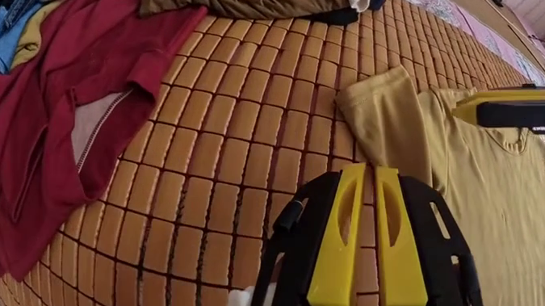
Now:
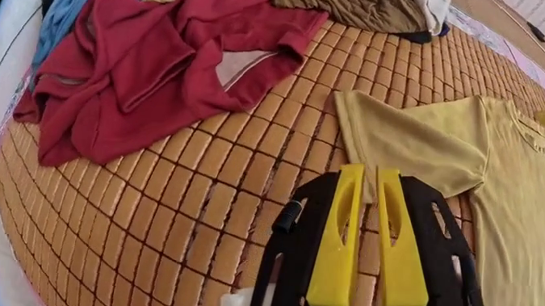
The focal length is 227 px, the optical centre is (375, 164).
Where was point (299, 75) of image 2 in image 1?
[155, 120]
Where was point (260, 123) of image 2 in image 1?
[114, 215]
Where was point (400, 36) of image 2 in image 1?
[312, 19]
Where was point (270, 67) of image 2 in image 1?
[121, 119]
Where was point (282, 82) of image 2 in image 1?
[136, 138]
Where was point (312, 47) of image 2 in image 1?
[178, 65]
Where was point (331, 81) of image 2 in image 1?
[199, 117]
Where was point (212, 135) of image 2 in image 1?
[77, 241]
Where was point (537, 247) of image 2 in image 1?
[507, 279]
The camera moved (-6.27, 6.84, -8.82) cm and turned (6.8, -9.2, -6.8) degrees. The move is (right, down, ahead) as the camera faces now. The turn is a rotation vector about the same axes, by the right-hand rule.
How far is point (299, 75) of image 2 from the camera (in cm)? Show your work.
Same point in image 1: (155, 120)
Lens distortion: too large to triangulate
Depth ≈ 25.3 cm
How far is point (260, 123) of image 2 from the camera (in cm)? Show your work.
Same point in image 1: (114, 215)
Lens distortion: too large to triangulate
Depth ≈ 20.7 cm
